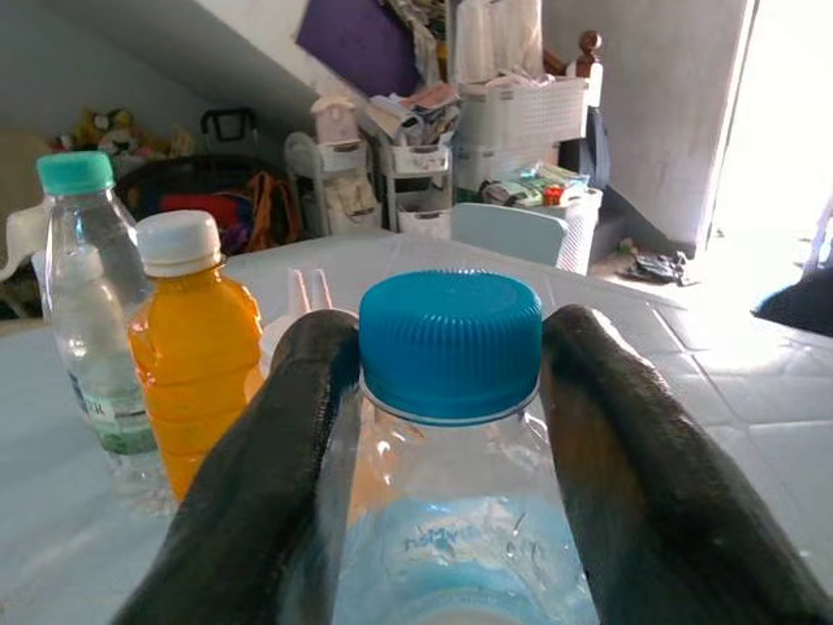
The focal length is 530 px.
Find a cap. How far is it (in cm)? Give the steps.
Position in the image: (449, 339)
Endpoints: (359, 347), (540, 347)
Apparent size = 540 − 359 = 181 px
Real size ≈ 3.1 cm
Distance from the camera = focal length × real size ÷ apparent size = 530 × 3.1 ÷ 181 = 9.1 cm
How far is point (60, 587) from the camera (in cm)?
27.4
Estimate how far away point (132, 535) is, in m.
0.304
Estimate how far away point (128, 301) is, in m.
0.270
